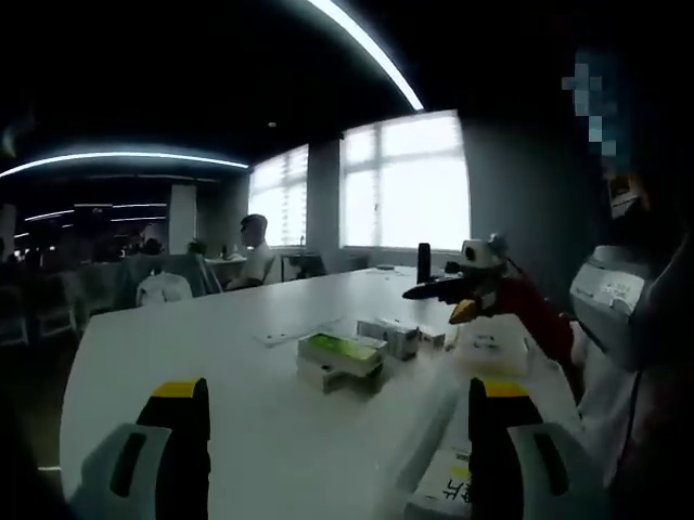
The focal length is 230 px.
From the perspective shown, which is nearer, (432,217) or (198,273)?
(198,273)

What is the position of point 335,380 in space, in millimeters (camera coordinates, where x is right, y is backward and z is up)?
(-13, -315, -155)

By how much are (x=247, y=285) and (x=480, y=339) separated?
1.661m

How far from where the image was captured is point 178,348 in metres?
0.390

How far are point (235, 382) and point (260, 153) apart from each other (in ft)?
16.347

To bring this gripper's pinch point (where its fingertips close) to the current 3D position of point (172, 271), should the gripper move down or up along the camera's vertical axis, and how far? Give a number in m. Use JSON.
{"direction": "up", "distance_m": 0.072}

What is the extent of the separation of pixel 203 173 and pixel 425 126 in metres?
5.108

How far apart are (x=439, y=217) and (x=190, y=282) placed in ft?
8.068

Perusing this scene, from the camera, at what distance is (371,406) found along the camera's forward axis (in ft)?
0.893

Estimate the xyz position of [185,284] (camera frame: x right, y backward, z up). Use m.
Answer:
(-0.755, -0.910, -0.042)

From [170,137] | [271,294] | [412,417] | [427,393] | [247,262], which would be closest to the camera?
[412,417]

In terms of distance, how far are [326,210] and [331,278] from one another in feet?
7.149

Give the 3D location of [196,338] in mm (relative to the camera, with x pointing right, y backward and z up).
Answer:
(-355, -457, -151)

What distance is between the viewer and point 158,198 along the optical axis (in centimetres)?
421.0

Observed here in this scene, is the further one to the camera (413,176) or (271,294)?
(413,176)

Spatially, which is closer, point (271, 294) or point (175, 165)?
point (271, 294)

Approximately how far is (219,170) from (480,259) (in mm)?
6007

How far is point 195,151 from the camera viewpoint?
325.6cm

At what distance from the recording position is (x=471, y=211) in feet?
7.087

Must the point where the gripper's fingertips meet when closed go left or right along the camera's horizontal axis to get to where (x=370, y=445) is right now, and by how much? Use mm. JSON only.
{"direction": "right", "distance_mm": 31}

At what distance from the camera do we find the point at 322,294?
955mm

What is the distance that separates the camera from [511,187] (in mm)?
1820

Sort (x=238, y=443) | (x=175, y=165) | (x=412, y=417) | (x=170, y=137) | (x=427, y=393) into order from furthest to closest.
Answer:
(x=175, y=165), (x=170, y=137), (x=427, y=393), (x=412, y=417), (x=238, y=443)

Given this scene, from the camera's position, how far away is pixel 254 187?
174.05 inches

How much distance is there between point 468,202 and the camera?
2.165 metres

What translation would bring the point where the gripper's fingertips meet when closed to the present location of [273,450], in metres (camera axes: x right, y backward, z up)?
(-0.074, -0.063, -0.138)

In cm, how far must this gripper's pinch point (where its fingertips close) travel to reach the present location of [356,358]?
19.0
